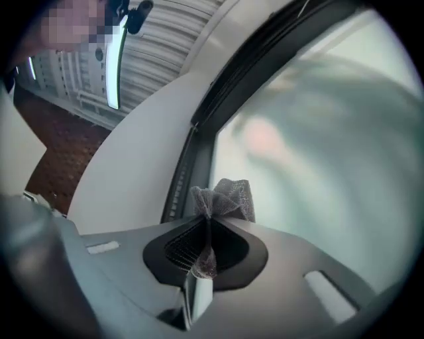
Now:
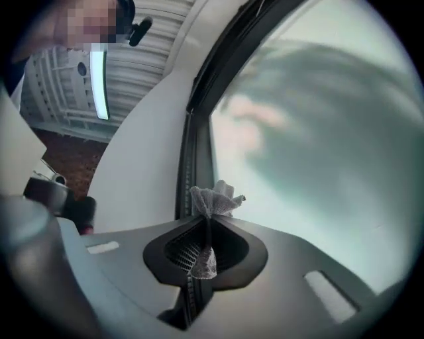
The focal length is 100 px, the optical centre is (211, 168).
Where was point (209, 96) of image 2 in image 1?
[221, 110]
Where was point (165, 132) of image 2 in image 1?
[163, 144]
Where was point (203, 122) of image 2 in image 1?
[208, 142]
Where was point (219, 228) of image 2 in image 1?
on the gripper
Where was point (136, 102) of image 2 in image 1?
[146, 96]
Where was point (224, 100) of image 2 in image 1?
[239, 120]
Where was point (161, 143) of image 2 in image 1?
[155, 159]
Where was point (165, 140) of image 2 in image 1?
[159, 156]
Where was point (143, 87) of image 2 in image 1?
[157, 82]
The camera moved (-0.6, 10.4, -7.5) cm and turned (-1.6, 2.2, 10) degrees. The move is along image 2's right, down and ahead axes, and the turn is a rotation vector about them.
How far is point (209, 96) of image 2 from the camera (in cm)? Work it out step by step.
Same point in image 1: (221, 110)
Lens distortion: too large to triangulate
Estimated depth ≈ 38.7 cm
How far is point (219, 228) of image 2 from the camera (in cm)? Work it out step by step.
Same point in image 1: it moves with the camera, so can't triangulate
Estimated depth ≈ 8.6 cm
